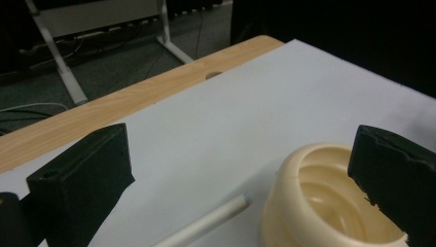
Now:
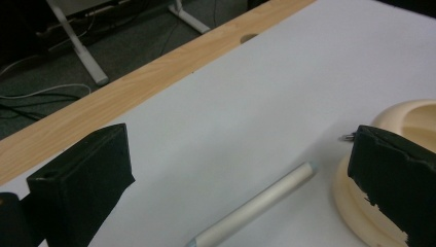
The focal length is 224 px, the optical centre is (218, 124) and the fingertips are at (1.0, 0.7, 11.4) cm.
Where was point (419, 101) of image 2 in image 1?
[323, 143]
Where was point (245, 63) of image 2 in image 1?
[204, 98]
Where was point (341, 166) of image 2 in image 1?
[268, 199]
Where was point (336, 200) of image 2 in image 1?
[261, 231]
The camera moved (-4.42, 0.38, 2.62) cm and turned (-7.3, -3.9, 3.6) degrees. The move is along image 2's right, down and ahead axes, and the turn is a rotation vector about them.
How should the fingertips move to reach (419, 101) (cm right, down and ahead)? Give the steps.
In image 1: (323, 143)
Lens distortion: small
Without the rotation = (323, 143) rotated by (7.3, 3.9, -3.6) degrees = (342, 107)
Disparity in x = 342 - 419 = -77 px
Pixels from centre = 342 - 218 = 124 px
Depth = (focal length × move right - pixels from centre × move ahead) / disparity = (224 × (-4.42) - 124 × 2.62) / (-77) = (-990.08 - 324.88) / (-77) = -1314.96 / (-77) = 17.1 cm
Right of the camera ≈ 15.5 cm
Down from the camera ≈ -1.8 cm
From the fingertips = (right, down, depth) - fingertips = (15.5, -1.8, 17.1) - (1.0, 0.7, 11.4) = (14.5, -2.5, 5.7) cm
Between the fingers? no
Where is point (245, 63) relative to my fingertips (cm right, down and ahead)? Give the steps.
In image 1: (204, 98)
Lens distortion: small
Without the rotation = (204, 98) rotated by (7.3, 3.9, -3.6) degrees = (217, 69)
Disparity in x = 217 - 245 = -28 px
Pixels from centre = 217 - 218 = -1 px
Depth = (focal length × move right - pixels from centre × move ahead) / disparity = (224 × (-4.42) - (-1) × 2.62) / (-28) = (-990.08 - (-2.62)) / (-28) = -987.46 / (-28) = 35.3 cm
Right of the camera = (x - centre x) × depth / focal length = (245 - 218) × 35.3 / 224 = 4.3 cm
Down from the camera = (y - centre y) × depth / focal length = (63 - 124) × 35.3 / 224 = -9.6 cm
From the fingertips = (right, down, depth) - fingertips = (4.3, -9.6, 35.3) - (1.0, 0.7, 11.4) = (3.3, -10.3, 23.9) cm
Between the fingers? no
